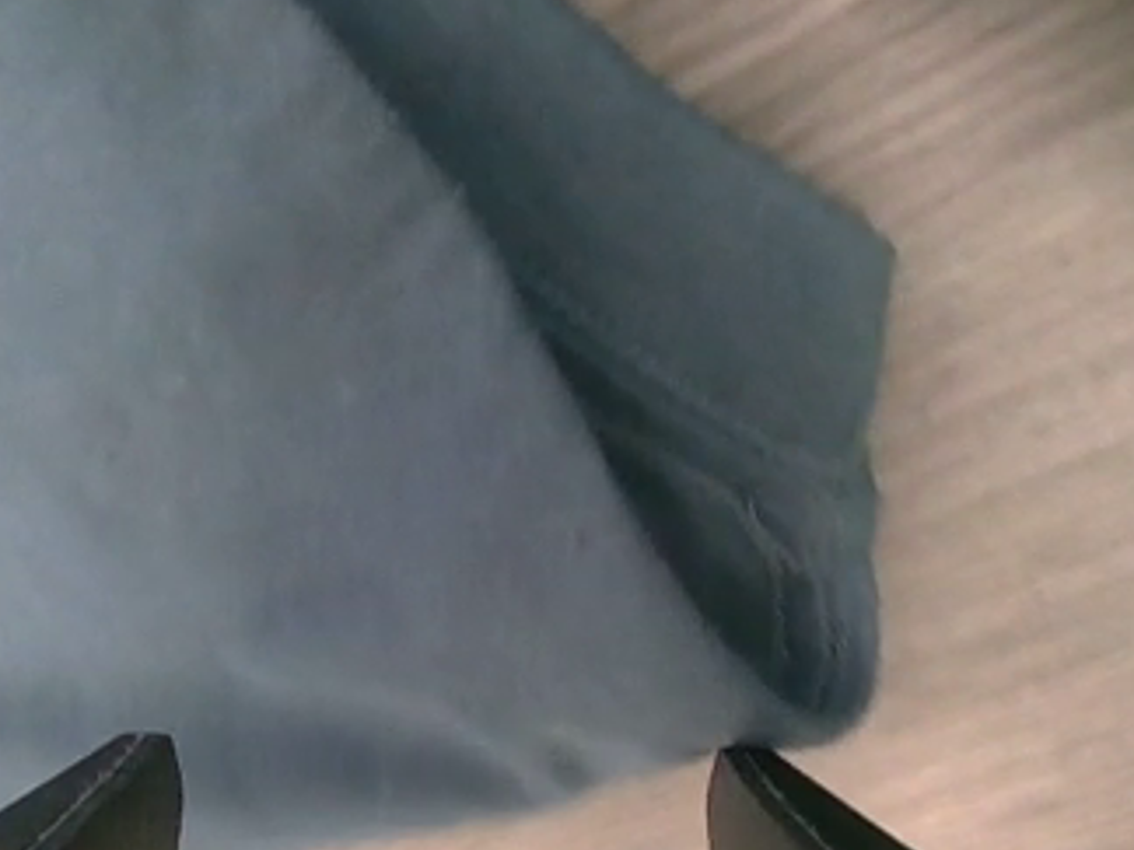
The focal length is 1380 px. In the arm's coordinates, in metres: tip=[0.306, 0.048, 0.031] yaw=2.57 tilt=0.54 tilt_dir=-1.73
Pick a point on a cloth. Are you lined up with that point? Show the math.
Cloth: pixel (71, 274)
Spot straight below the gripper: (472, 707)
Error right in the picture ~ -0.046 m
Error up in the picture ~ 0.050 m
Picture right, in the arm's axes = (cos(yaw), sin(yaw)) = (cos(2.57), sin(2.57)) = (-0.841, 0.541)
Picture up, in the arm's axes = (-sin(yaw), cos(yaw)) = (-0.541, -0.841)
Move = error right * picture right + error up * picture up = -0.046 * (-0.841, 0.541) + 0.050 * (-0.541, -0.841) = (0.012, -0.067) m
Target = tip + move = (0.306, 0.048) + (0.012, -0.067) = (0.318, -0.019) m
Length of the move = sqrt(0.012**2 + (-0.067)**2) = 0.068 m
Lined up (within 0.02 m)? 0.068 >= 0.02, so no
